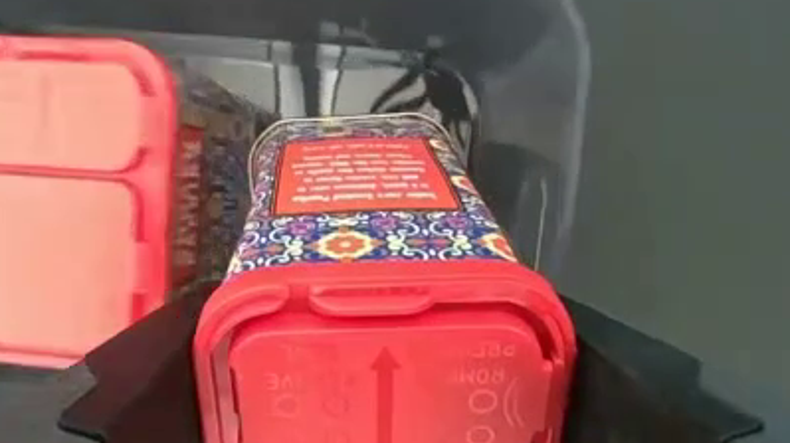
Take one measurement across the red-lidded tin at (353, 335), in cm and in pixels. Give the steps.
True span ≈ 4.5 cm
Endpoints: (197, 335), (573, 335)
Span in the image = 573 − 197 = 376 px
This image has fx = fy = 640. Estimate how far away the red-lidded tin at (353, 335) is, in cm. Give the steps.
Distance = focal length × true span / span in the image = 640 × 4.5 / 376 = 7.7 cm
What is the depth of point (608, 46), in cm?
19.0
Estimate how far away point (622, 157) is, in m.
0.19
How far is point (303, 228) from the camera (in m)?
0.09
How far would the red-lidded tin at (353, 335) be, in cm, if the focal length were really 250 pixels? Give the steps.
Distance = focal length × true span / span in the image = 250 × 4.5 / 376 = 3.0 cm
